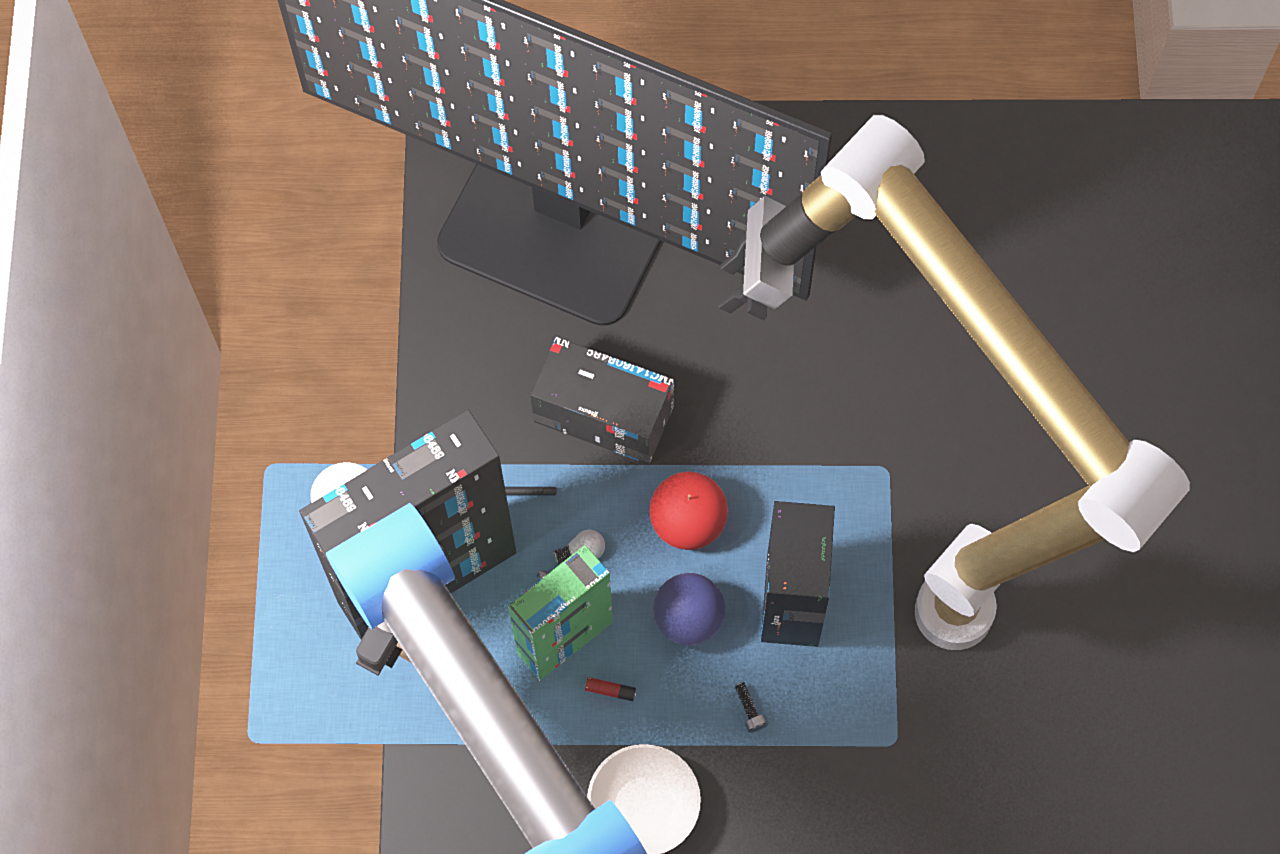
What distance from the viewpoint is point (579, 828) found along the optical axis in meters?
1.924

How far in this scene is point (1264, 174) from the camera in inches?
106.62

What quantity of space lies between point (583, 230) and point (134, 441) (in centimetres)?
60.9

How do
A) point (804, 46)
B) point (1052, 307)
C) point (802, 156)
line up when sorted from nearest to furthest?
point (802, 156) < point (1052, 307) < point (804, 46)

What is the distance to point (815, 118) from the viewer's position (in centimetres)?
273.6

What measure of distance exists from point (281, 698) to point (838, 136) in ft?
2.807

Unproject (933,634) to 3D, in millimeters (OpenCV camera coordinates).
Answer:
(294, 208, 2496)

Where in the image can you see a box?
(797, 573)

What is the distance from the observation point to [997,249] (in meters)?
2.679

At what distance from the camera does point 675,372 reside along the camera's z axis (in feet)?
8.634

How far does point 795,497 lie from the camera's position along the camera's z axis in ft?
8.467

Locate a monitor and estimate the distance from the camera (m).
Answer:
(558, 142), 2.480 m

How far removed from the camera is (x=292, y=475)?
2.593 metres

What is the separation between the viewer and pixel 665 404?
2550mm

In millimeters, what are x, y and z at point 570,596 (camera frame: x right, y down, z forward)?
(-66, 161, 2367)

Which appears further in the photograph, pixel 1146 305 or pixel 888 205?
pixel 1146 305

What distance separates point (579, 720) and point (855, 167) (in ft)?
2.279

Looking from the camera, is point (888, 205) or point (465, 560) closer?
point (888, 205)
